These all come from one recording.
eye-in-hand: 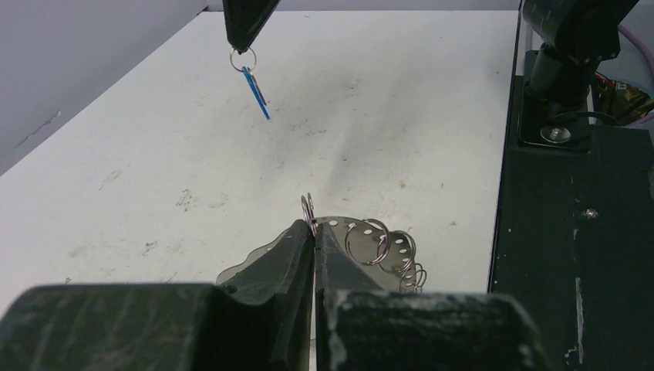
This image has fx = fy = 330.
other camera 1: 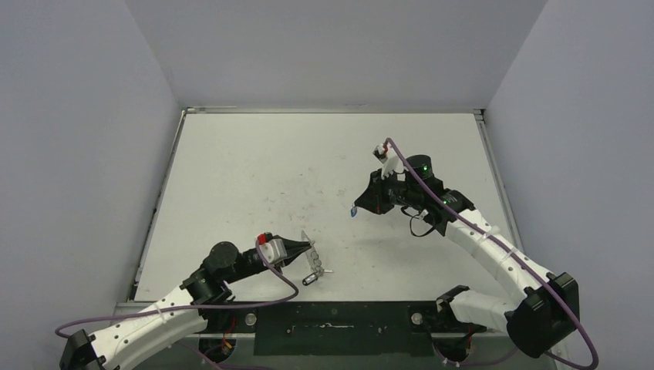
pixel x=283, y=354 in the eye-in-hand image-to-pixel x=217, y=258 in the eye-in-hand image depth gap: 29 centimetres
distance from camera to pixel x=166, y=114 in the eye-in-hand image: 55 centimetres
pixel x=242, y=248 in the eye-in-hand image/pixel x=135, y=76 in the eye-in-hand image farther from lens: pixel x=135, y=76 in the eye-in-hand image
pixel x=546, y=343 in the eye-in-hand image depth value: 26 centimetres
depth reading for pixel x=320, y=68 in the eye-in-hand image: 56 centimetres
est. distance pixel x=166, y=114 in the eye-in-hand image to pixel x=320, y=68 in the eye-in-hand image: 27 centimetres
